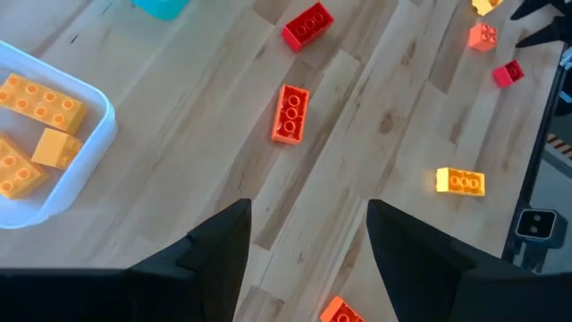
<question>How far off is the orange-red block seen at (289,119) from the orange block seen at (22,174)?
A. 429 mm
B. 263 mm</question>
<answer>B</answer>
<question>will need to grip the orange-red block seen at (289,119), how wide is it
A. 10 mm
B. 35 mm
C. 18 mm</question>
<answer>B</answer>
<question>is the small yellow block seen at (458,182) thinner than 70 mm across
A. Yes
B. No</question>
<answer>A</answer>
<question>how long the orange-red block seen at (289,119) in real life
A. 127 mm
B. 37 mm
C. 236 mm
D. 68 mm</question>
<answer>D</answer>
